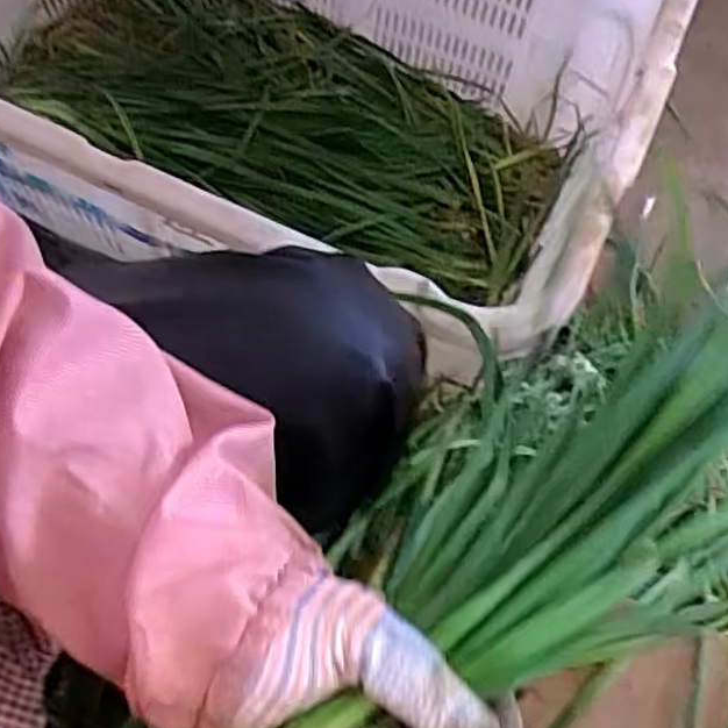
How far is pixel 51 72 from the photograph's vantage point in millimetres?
848

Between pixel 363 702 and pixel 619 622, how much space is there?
0.340ft

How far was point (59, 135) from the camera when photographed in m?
0.558

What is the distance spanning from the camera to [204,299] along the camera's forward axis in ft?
1.377

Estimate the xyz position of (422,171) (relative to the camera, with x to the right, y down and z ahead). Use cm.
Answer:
(6.2, -20.6, 84.4)

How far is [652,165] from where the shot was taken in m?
0.994

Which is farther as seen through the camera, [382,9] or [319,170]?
[382,9]

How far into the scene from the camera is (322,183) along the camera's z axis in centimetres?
79.8

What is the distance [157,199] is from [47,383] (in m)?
0.260

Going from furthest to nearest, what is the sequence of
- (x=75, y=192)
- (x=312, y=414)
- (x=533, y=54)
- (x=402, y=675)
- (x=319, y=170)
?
(x=533, y=54)
(x=319, y=170)
(x=75, y=192)
(x=312, y=414)
(x=402, y=675)

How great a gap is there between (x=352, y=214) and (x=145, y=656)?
565 mm

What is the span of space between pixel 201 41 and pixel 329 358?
0.616 m

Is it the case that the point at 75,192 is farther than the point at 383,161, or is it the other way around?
the point at 383,161

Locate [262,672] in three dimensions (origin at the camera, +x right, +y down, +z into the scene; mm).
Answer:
(-37, 110, 304)

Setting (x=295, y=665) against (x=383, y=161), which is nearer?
(x=295, y=665)

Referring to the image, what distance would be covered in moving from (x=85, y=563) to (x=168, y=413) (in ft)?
0.229

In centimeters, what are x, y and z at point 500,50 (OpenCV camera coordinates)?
(15.8, -36.5, 91.0)

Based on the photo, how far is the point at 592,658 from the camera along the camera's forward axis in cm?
44.3

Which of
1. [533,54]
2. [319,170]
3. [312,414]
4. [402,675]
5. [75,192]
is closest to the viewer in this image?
[402,675]

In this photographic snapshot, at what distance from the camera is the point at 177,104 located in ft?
2.707

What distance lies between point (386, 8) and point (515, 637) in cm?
78.8

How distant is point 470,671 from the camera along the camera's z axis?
31.3 cm

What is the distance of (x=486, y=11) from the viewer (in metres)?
0.868
